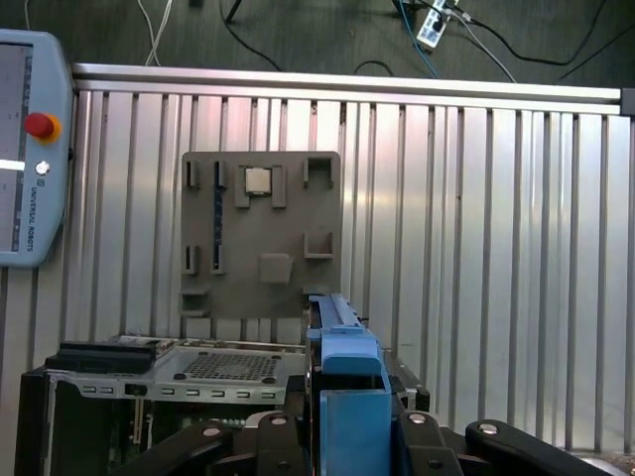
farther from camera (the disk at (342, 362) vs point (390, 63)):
point (390, 63)
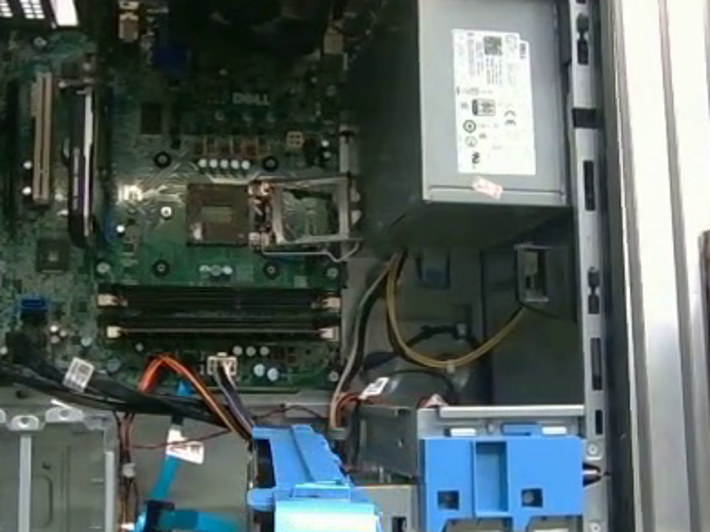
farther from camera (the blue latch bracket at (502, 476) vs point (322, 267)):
point (322, 267)
